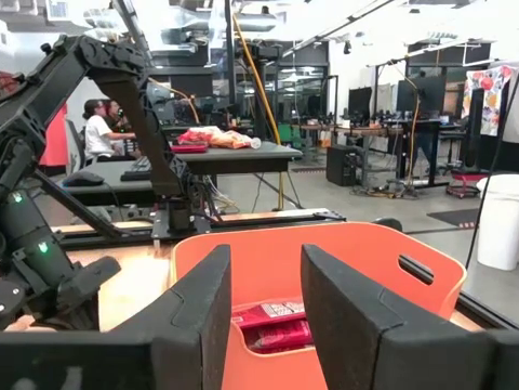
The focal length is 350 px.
**How far forward, along the gripper's axis, is the basket @ x=413, y=271 from the tips of the jaws?
1. 118 millimeters 2. 166 millimeters 3. 233 millimeters**
3. 233 millimeters

**Give me the in-plane correction for aiming the gripper at the basket @ x=413, y=271.
1. left: 182 millimeters / down: 155 millimeters 2. right: 182 millimeters / up: 155 millimeters 3. right: 182 millimeters / down: 155 millimeters 4. left: 182 millimeters / up: 155 millimeters**
3. right: 182 millimeters / down: 155 millimeters

